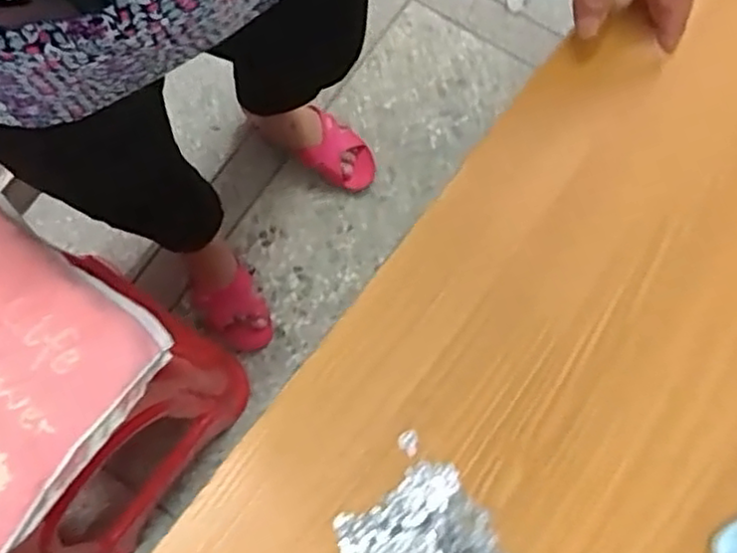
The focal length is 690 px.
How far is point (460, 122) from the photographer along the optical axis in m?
1.33

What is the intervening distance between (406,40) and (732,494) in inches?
43.66

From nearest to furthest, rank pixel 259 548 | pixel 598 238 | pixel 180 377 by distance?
1. pixel 259 548
2. pixel 598 238
3. pixel 180 377

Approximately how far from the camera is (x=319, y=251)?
1.25 meters

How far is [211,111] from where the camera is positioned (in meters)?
1.30

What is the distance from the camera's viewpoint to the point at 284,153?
127.4 cm

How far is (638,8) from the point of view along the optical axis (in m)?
0.53

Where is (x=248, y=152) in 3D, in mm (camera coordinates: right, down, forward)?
(-228, -232, 1275)

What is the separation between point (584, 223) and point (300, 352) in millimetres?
792

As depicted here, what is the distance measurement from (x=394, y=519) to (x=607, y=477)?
140 millimetres

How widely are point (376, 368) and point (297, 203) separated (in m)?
0.84

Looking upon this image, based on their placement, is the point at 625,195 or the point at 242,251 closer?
the point at 625,195

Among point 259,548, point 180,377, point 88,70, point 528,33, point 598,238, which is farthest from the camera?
point 528,33

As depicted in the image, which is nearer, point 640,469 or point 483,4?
point 640,469

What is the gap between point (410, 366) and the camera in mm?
452

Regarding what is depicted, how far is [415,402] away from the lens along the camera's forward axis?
44.6cm

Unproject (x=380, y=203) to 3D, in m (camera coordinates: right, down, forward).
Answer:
(0.019, -0.135, 1.280)

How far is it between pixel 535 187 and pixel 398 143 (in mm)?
838

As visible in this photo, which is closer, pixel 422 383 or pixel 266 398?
pixel 422 383

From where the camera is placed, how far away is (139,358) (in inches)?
27.09

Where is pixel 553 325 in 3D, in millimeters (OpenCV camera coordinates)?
(121, 33, 465)

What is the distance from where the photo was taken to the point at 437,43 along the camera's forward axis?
137.8cm

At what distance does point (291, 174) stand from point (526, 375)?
2.891ft
